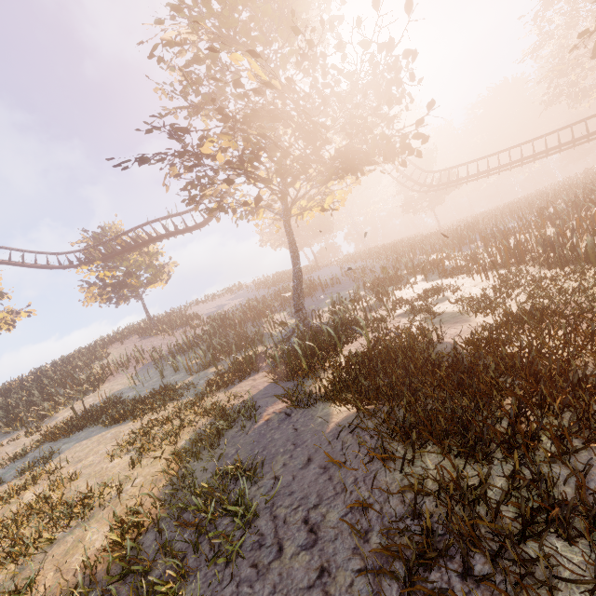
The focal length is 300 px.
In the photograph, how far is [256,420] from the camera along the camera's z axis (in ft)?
23.9

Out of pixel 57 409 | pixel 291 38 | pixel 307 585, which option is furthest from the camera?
pixel 57 409

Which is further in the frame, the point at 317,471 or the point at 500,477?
the point at 317,471

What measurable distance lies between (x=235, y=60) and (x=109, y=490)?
10.7m

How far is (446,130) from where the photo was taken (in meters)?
79.0

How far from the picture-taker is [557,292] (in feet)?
26.1

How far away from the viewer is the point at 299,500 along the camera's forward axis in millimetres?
4230

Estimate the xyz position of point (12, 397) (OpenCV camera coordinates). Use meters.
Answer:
(-21.91, 7.61, 22.88)

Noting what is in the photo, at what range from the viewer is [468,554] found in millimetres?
2713

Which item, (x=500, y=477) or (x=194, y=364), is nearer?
(x=500, y=477)

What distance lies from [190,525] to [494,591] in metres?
4.06

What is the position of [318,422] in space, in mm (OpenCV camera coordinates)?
(435, 2583, 6191)

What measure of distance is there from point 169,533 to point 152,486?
1933 millimetres

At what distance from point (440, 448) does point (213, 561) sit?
10.6 ft

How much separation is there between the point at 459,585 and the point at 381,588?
0.66 m

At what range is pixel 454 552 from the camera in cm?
280

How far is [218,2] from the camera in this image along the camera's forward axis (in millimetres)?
10547

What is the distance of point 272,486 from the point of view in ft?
15.6

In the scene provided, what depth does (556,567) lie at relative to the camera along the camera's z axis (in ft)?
7.94

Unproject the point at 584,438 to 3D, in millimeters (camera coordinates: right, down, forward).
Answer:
(3243, 1587, 3375)

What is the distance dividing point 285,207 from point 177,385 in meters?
9.33

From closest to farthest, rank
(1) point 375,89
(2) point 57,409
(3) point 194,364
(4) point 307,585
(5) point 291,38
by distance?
(4) point 307,585
(1) point 375,89
(5) point 291,38
(3) point 194,364
(2) point 57,409

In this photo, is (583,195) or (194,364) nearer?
(194,364)
